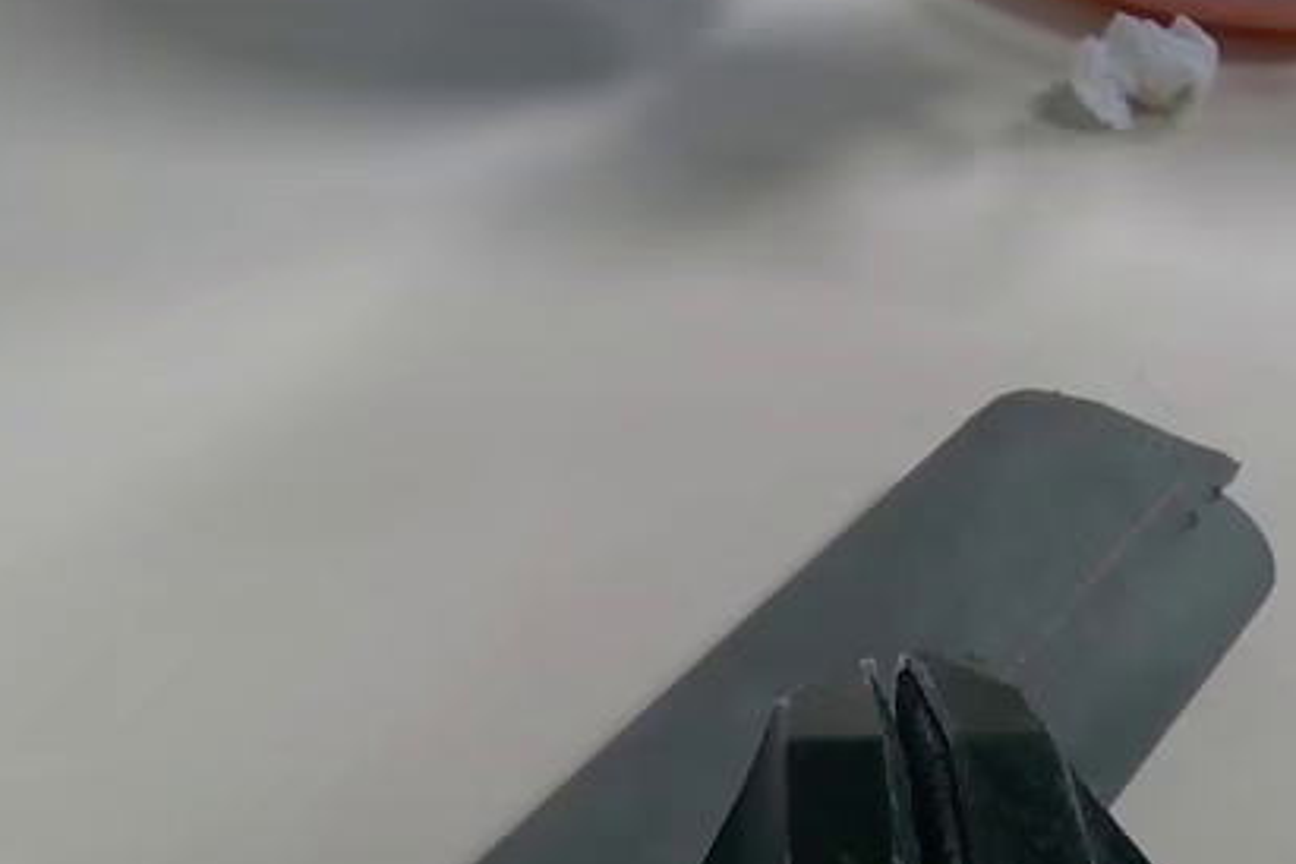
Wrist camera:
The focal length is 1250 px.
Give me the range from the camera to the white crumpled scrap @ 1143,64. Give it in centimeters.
34 cm.
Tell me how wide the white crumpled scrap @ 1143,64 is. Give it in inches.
1 in.
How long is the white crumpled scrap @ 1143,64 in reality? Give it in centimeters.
4 cm.
